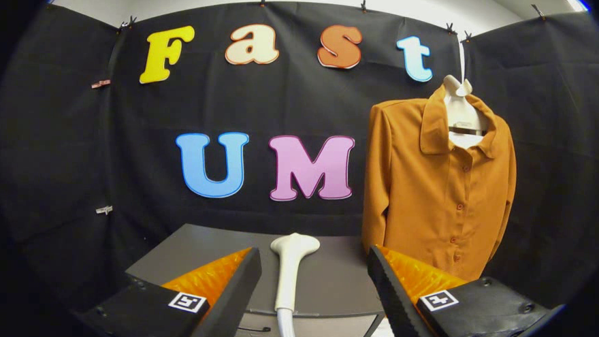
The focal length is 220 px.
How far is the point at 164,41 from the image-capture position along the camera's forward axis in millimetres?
755

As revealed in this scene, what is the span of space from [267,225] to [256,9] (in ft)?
3.784

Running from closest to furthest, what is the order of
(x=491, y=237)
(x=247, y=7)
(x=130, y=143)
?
1. (x=491, y=237)
2. (x=247, y=7)
3. (x=130, y=143)

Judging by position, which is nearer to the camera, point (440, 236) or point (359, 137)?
point (440, 236)

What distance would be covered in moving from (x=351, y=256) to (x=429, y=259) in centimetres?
18.8

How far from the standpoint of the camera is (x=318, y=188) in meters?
0.962

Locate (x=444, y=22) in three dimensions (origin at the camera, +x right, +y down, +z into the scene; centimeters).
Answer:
(84.9, -99.0, 83.2)

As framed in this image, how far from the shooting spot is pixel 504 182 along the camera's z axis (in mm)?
374

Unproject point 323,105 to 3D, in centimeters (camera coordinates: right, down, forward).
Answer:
(9.9, -30.0, 89.4)

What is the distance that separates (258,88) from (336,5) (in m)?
0.627

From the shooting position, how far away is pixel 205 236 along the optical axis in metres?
0.576

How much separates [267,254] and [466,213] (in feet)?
1.565

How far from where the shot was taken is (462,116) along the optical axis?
379 mm

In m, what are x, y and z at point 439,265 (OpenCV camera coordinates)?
(0.316, 0.267, 0.398)

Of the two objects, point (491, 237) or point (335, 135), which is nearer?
point (491, 237)

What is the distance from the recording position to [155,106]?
0.821 meters

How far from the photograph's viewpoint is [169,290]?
0.073 m

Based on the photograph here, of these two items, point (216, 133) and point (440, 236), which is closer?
point (440, 236)

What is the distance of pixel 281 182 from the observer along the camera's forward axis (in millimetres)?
945

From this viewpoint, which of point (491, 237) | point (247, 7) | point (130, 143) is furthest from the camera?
point (130, 143)

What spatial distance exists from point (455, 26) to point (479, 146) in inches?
47.25

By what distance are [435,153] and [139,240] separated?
4.550 ft

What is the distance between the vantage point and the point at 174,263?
0.416 meters
